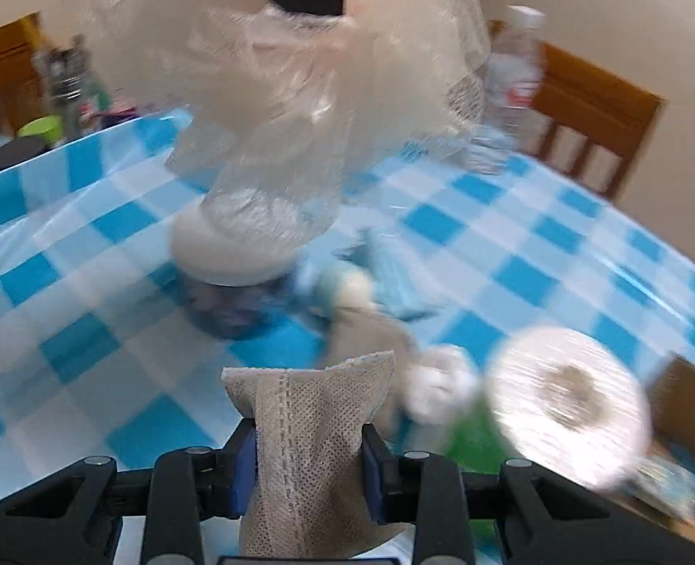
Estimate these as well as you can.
The actual distance between the checked tablecloth at (543, 247) and the surface at (615, 351) is close to 14.1 cm.
The actual distance between the surface at (517, 15) and the surface at (180, 247) is close to 42.9 cm.
The actual distance between the surface at (314, 483) and the surface at (331, 338) is close to 18.7 cm.
